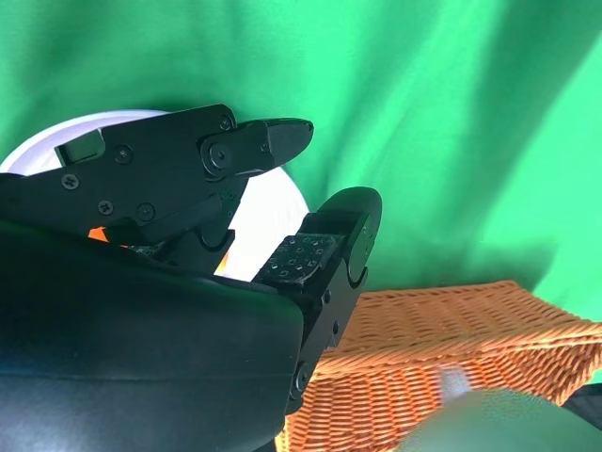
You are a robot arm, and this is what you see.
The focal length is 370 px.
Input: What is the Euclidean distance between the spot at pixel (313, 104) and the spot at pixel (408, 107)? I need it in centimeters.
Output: About 6.1 centimeters, straight-line.
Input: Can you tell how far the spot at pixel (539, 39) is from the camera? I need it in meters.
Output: The depth is 0.217 meters.
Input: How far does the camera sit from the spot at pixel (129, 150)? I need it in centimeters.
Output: 9.5 centimeters from the camera.
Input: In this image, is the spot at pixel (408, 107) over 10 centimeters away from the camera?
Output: Yes.
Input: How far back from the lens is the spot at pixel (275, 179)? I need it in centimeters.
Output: About 23.0 centimeters.
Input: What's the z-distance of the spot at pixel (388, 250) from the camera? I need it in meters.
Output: It's roughly 0.305 meters from the lens.
